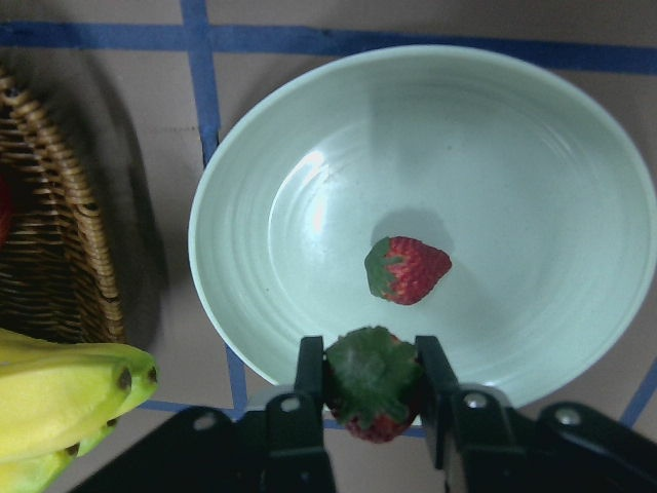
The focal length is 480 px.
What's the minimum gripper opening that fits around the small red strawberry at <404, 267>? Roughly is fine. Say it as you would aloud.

Three centimetres.

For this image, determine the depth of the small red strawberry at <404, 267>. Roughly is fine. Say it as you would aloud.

Twenty-one centimetres.

